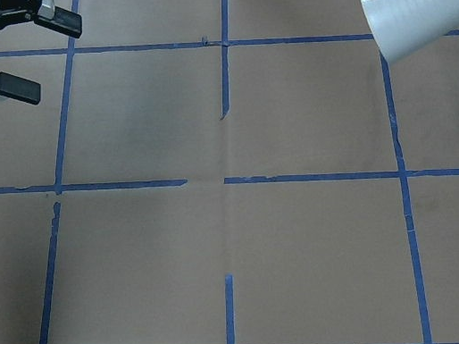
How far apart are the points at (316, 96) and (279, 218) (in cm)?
20.7
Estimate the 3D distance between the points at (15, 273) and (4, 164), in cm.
16.9
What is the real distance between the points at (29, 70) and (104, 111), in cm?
15.0
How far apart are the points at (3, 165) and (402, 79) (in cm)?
60.6
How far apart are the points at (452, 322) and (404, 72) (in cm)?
37.8
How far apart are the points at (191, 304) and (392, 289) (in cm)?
26.1
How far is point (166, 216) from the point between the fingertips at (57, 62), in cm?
36.7
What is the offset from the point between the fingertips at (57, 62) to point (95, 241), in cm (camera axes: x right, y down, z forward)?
-2.8, 18.0, 32.3
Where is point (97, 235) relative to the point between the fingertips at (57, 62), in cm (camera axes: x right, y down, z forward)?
-2.7, 17.2, 32.9
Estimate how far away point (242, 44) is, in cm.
98.2
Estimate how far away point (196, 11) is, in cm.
100.8
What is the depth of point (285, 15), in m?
0.994
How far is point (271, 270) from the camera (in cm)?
82.9
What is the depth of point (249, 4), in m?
1.009
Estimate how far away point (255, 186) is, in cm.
87.5
